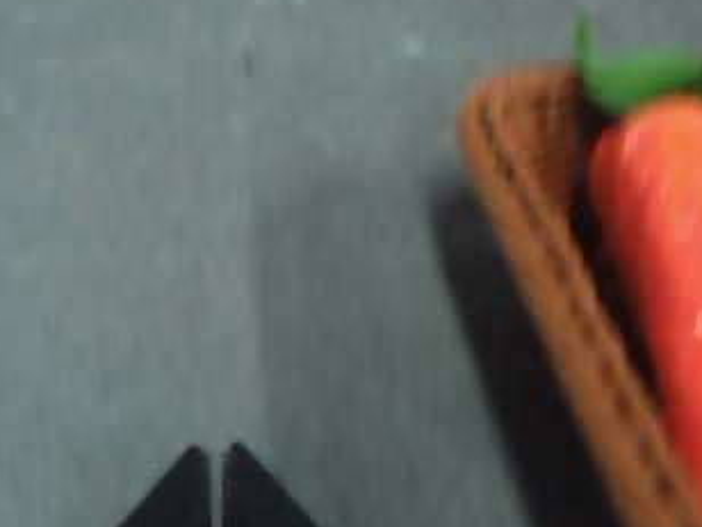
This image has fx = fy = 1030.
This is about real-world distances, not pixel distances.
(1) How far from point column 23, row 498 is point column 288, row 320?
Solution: 4.0 inches
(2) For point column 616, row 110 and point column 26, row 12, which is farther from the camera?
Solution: Point column 26, row 12
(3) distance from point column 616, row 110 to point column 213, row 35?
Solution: 9.7 inches
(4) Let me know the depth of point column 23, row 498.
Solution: 10.5 inches
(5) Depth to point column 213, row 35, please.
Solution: 19.6 inches
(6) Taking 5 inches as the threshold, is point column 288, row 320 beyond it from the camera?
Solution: Yes
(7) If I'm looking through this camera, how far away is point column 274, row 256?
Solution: 14.1 inches
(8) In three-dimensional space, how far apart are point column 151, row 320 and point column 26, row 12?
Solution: 10.2 inches
